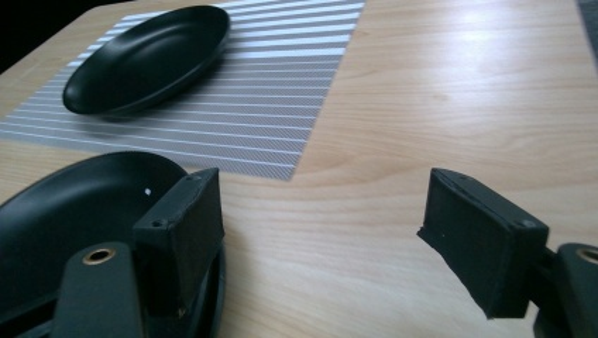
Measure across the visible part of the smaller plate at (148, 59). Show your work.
Real size ~ 20.5 cm
Edge pixels: (64, 105), (229, 22)
Size in the image = sqrt((229 - 64)**2 + (105 - 22)**2) = 185 px
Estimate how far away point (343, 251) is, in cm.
17.7
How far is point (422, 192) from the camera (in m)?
0.186
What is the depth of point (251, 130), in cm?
26.2
